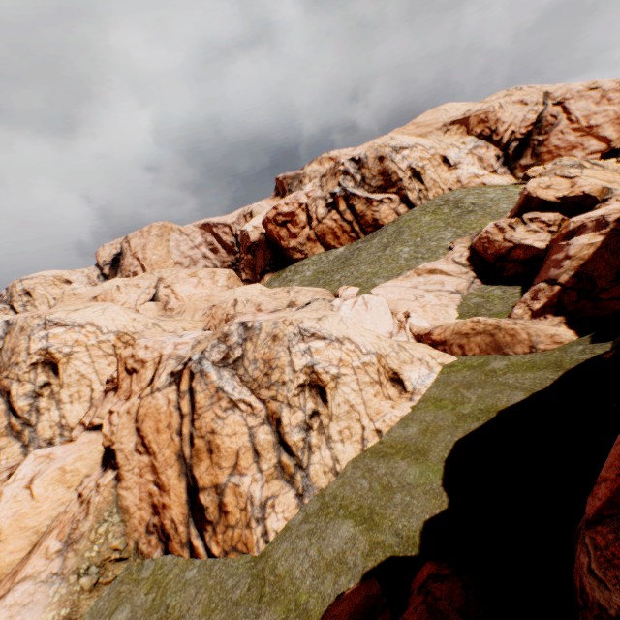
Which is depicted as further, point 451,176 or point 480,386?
point 451,176

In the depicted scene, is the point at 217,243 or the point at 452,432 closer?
the point at 452,432

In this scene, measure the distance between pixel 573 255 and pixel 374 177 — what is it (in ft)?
131

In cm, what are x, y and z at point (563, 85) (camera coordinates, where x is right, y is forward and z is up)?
(4571, 5594, 4047)

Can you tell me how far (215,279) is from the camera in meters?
48.4

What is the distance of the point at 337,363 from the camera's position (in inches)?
567

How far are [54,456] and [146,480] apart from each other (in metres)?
7.53

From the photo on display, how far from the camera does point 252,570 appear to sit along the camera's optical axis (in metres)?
10.6

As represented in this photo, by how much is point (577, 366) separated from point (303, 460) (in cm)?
1130

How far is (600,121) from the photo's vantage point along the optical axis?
5331 cm

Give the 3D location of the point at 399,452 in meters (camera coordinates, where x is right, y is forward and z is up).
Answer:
(3.57, 12.35, -5.69)

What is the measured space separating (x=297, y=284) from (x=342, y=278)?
1048cm

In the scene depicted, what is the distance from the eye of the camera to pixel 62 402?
26250mm

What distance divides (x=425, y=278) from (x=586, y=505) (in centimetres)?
2246

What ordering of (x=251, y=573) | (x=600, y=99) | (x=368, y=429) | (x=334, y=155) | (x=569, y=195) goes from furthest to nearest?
(x=334, y=155) > (x=600, y=99) > (x=569, y=195) > (x=368, y=429) > (x=251, y=573)

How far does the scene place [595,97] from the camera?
53625 mm

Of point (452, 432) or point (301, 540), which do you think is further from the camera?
point (452, 432)

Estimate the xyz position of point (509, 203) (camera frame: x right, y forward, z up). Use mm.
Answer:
(25748, 40094, 13720)

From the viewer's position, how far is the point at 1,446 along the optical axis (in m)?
24.2

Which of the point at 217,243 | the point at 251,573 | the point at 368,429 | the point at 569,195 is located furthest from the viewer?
the point at 217,243

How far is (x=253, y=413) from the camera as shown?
1311cm

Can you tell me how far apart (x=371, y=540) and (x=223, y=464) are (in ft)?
20.6

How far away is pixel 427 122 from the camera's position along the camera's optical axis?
220ft
